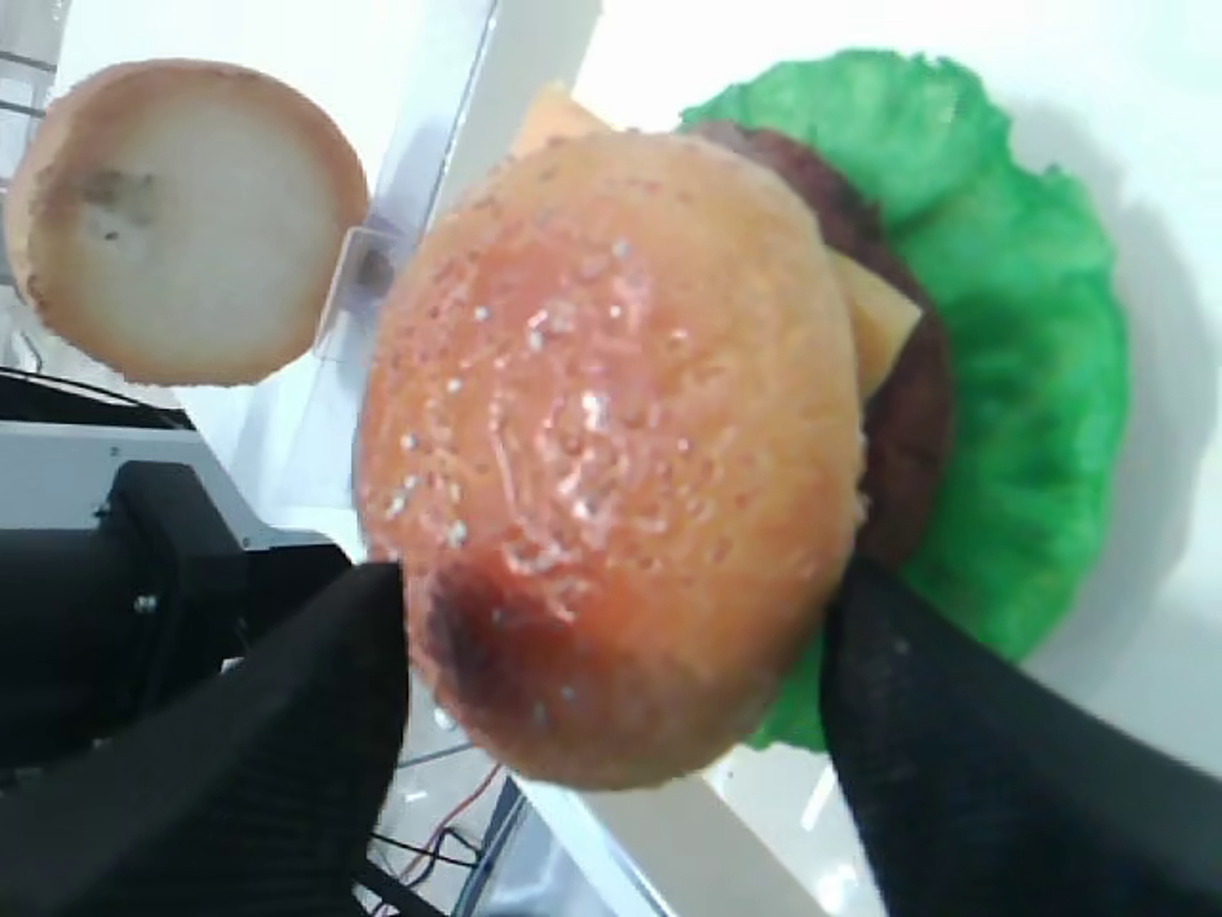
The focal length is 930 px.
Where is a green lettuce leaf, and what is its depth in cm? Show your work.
Location: (1007, 247)
Edge pixels: (835, 55), (1086, 572)
Size in pixels = sqrt((1086 - 835)**2 + (572 - 55)**2) = 575 px
Physical size ~ 9.2 cm
Depth = focal length * physical size / size in pixels = 930 * 9.2 / 575 = 14.9 cm
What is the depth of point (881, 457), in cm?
12.9
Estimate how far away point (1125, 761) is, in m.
0.07
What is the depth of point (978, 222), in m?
0.14
